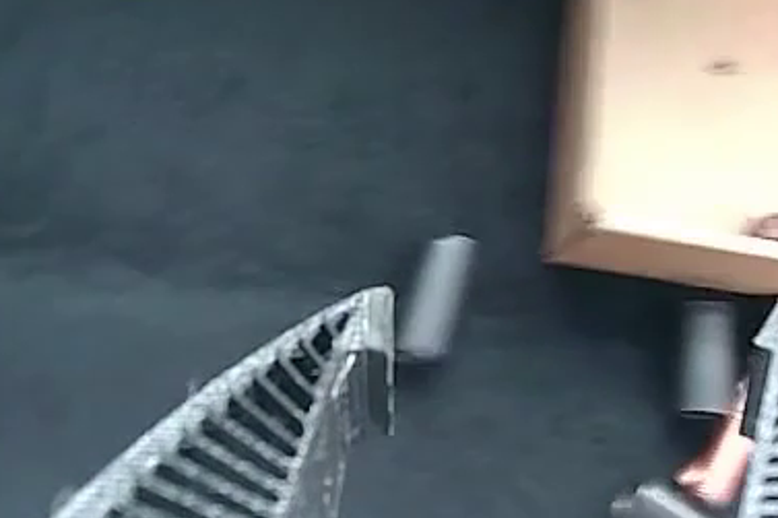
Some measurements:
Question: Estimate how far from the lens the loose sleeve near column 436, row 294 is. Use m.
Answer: 0.27 metres.

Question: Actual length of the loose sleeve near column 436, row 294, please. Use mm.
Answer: 39 millimetres.

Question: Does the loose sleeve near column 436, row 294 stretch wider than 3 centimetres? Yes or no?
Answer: No.

